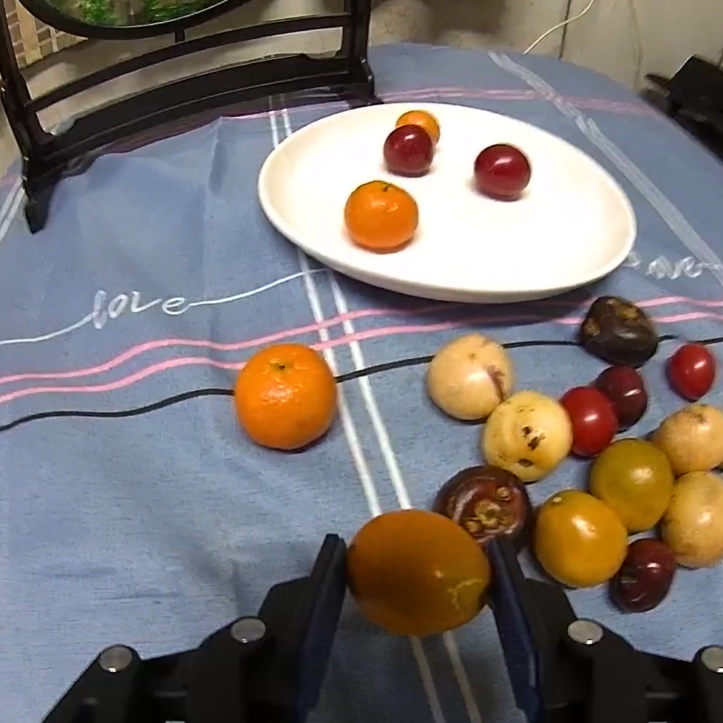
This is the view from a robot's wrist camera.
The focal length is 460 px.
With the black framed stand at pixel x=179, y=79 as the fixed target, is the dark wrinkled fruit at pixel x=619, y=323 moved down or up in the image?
Up
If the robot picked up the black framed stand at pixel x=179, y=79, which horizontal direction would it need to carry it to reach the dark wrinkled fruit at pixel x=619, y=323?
Right
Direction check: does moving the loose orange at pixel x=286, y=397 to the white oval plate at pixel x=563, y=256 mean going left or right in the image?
Right
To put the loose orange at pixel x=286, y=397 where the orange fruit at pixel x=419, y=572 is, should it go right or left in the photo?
Right
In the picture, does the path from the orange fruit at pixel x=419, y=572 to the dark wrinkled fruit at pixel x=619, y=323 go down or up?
Up
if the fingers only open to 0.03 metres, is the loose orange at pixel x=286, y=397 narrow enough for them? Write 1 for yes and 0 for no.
0
